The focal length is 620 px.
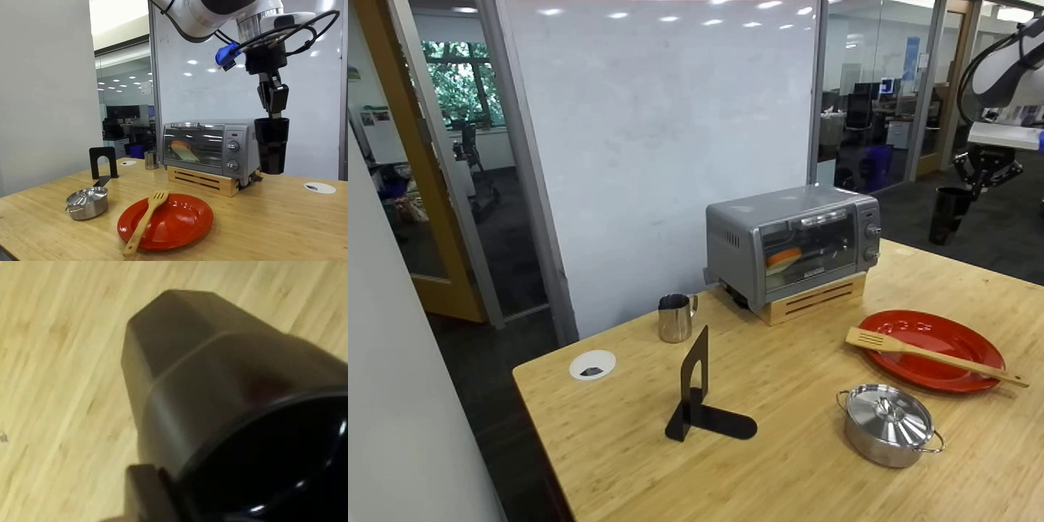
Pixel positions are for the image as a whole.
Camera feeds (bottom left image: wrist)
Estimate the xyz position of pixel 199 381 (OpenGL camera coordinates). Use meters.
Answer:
(0.006, 0.003, -0.175)

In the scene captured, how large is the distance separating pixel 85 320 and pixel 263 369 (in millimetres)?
266

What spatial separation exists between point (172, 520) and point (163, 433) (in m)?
0.042

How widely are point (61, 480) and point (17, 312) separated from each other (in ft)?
0.464

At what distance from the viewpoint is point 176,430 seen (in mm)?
168

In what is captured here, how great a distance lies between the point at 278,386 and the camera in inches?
6.19

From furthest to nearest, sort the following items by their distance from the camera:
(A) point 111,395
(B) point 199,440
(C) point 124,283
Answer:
(A) point 111,395 → (C) point 124,283 → (B) point 199,440

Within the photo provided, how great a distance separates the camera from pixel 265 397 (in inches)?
6.07

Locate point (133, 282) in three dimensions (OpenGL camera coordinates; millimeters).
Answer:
(-27, 72, -415)

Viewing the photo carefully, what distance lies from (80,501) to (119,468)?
43 millimetres

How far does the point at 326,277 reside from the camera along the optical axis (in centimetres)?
45.5

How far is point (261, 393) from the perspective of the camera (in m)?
0.157

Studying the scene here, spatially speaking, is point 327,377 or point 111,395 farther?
point 111,395

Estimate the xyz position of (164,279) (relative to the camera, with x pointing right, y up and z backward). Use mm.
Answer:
(-7, 74, -421)

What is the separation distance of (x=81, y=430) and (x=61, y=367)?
54 mm

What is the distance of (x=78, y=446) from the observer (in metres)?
0.461

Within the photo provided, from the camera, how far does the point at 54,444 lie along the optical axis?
0.455 metres

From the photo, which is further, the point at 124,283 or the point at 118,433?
the point at 118,433

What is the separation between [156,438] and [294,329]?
0.997 ft

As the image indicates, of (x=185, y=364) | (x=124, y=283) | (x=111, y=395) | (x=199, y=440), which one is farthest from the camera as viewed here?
(x=111, y=395)

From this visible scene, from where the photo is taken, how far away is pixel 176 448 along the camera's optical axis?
0.539 ft

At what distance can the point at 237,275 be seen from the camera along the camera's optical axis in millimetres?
435
